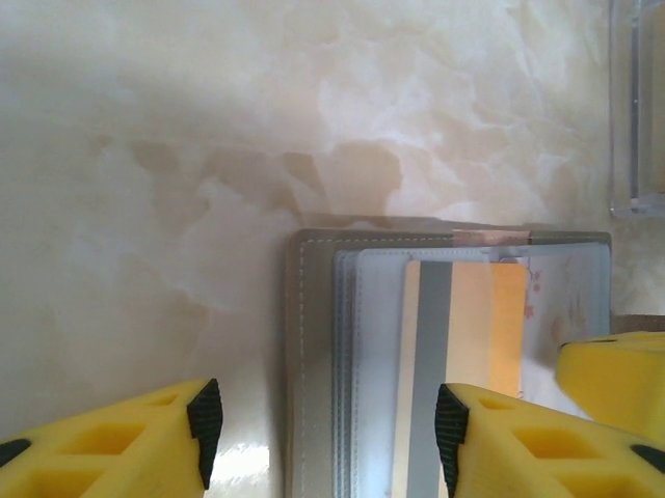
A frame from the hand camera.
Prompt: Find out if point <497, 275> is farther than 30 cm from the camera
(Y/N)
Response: N

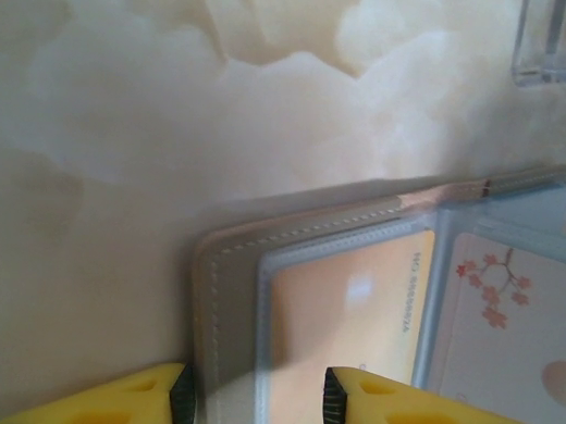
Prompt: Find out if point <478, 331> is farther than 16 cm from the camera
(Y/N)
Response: N

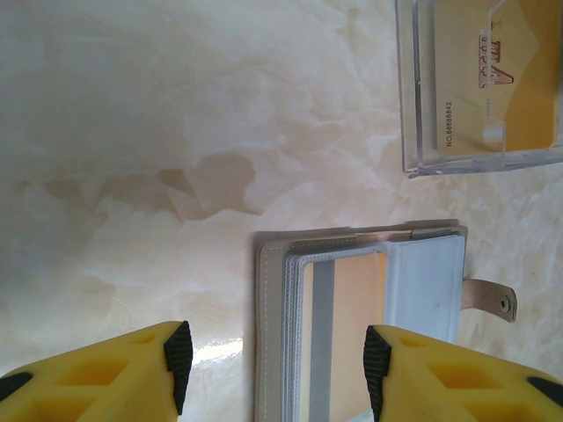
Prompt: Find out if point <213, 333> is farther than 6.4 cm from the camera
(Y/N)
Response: Y

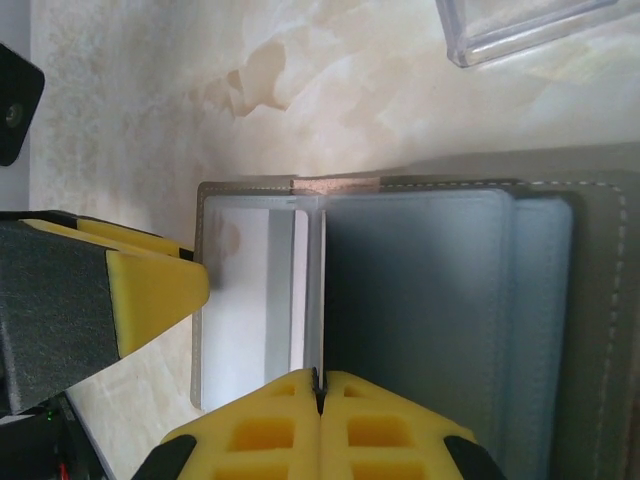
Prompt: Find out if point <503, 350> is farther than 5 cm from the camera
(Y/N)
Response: Y

